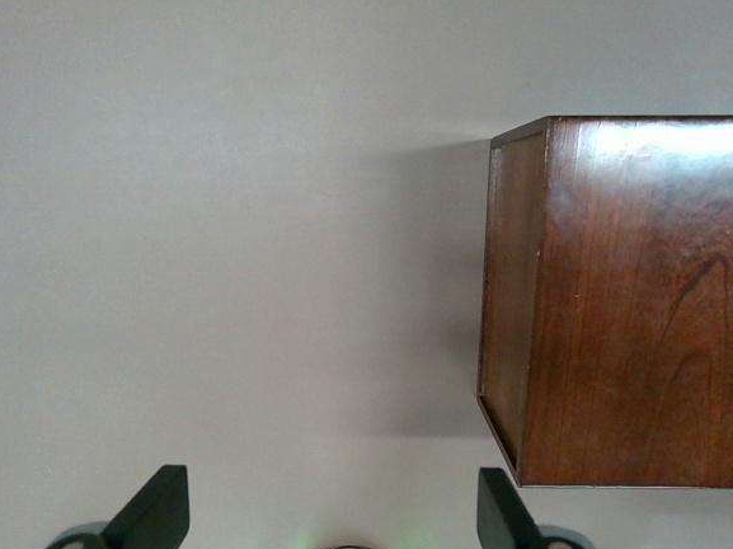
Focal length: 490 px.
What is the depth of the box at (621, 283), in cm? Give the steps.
True size: about 34.0 cm
Endpoints: (621, 116), (621, 484)
Size in the image = 484 - 116 = 368 px
Distance from the camera = focal length * true size / size in the image = 490 * 34.0 / 368 = 45.3 cm
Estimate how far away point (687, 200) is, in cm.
41.4
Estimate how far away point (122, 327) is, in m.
0.678
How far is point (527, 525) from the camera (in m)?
0.117
